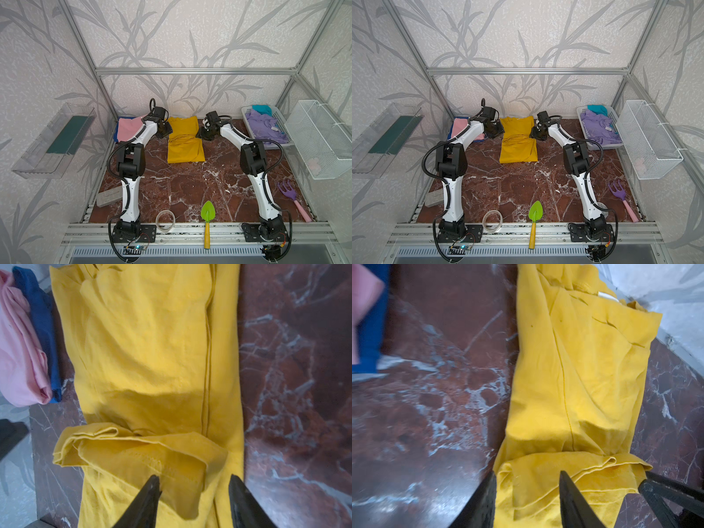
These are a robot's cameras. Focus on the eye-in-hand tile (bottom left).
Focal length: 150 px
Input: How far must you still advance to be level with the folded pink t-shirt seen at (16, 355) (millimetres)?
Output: Around 209 millimetres.
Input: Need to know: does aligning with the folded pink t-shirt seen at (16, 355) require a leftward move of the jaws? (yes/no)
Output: Yes.
